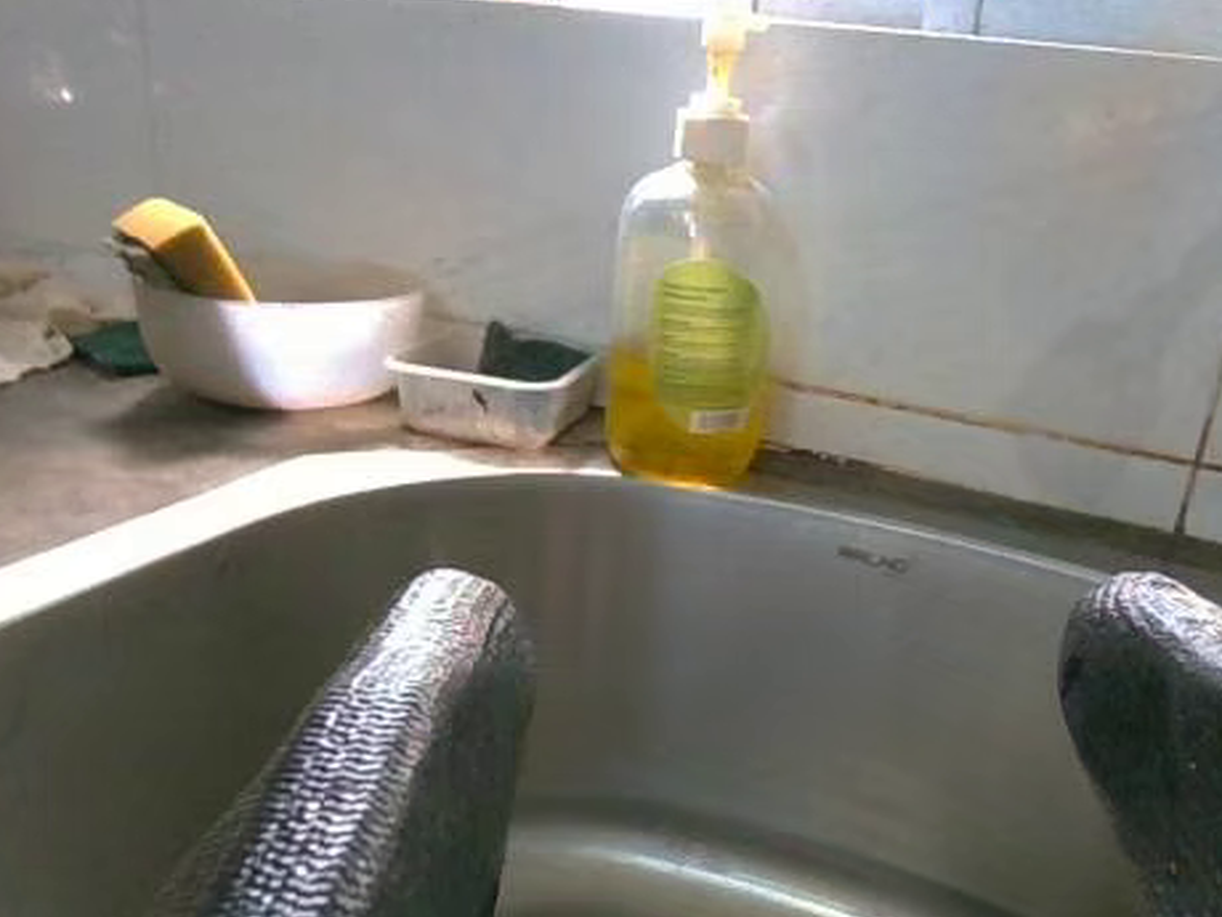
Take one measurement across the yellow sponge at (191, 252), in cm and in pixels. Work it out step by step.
Physical span ~ 6.7 cm
Edges: (134, 207), (251, 300)
Span in pixels = sqrt((251 - 134)**2 + (300 - 207)**2) = 149 px
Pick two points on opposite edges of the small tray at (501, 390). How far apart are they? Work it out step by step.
Physical span ~ 9.0 cm
Edges: (390, 368), (588, 407)
Span in pixels = sqrt((588 - 390)**2 + (407 - 368)**2) = 202 px
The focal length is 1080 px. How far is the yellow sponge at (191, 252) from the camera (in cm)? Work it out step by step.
Distance = focal length * physical span / span in pixels = 1080 * 6.7 / 149 = 48.6 cm
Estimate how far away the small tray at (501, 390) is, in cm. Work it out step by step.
Distance = focal length * physical span / span in pixels = 1080 * 9.0 / 202 = 48.1 cm
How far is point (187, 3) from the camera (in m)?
0.56
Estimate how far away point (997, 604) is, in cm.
43.7
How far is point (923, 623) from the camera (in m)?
0.45
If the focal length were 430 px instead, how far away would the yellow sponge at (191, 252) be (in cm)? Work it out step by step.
Distance = focal length * physical span / span in pixels = 430 * 6.7 / 149 = 19.3 cm
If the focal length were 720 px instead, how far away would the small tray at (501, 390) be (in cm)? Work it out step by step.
Distance = focal length * physical span / span in pixels = 720 * 9.0 / 202 = 32.1 cm
